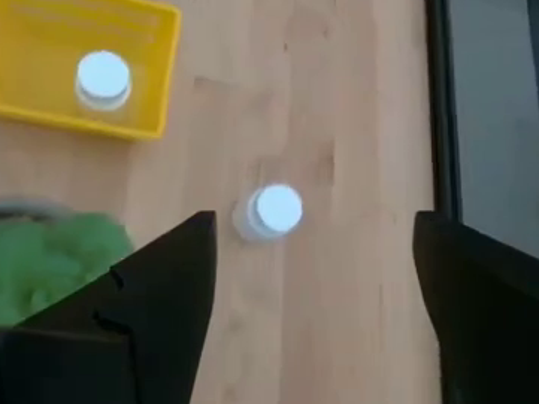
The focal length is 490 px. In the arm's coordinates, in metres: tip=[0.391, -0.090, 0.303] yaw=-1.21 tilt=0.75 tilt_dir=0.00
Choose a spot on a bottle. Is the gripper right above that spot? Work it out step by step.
Bottle: pixel (269, 213)
Spot straight below the gripper: (159, 292)
Error right in the picture ≈ 0.069 m
Error up in the picture ≈ 0.055 m
Picture right, in the arm's axes = (cos(yaw), sin(yaw)) = (cos(-1.21), sin(-1.21)) = (0.353, -0.936)
Picture up, in the arm's axes = (-sin(yaw), cos(yaw)) = (0.936, 0.353)
Move = error right * picture right + error up * picture up = 0.069 * (0.353, -0.936) + 0.055 * (0.936, 0.353) = (0.076, -0.045) m
Target = tip + move = (0.391, -0.090) + (0.076, -0.045) = (0.467, -0.135) m
Length of the move = sqrt(0.076^2 + (-0.045)^2) = 0.088 m
Lined up (within 0.02 m)? 0.088 >= 0.02, so no
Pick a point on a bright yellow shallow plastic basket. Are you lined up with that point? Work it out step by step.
Bright yellow shallow plastic basket: pixel (41, 18)
Spot straight below the gripper: (159, 292)
Error right in the picture ≈ -0.115 m
Error up in the picture ≈ 0.217 m
Picture right, in the arm's axes = (cos(yaw), sin(yaw)) = (cos(-1.21), sin(-1.21)) = (0.353, -0.936)
Picture up, in the arm's axes = (-sin(yaw), cos(yaw)) = (0.936, 0.353)
Move = error right * picture right + error up * picture up = -0.115 * (0.353, -0.936) + 0.217 * (0.936, 0.353) = (0.163, 0.184) m
Target = tip + move = (0.391, -0.090) + (0.163, 0.184) = (0.554, 0.094) m
Length of the move = sqrt(0.163^2 + 0.184^2) = 0.246 m
Lined up (within 0.02 m)? 0.246 >= 0.02, so no
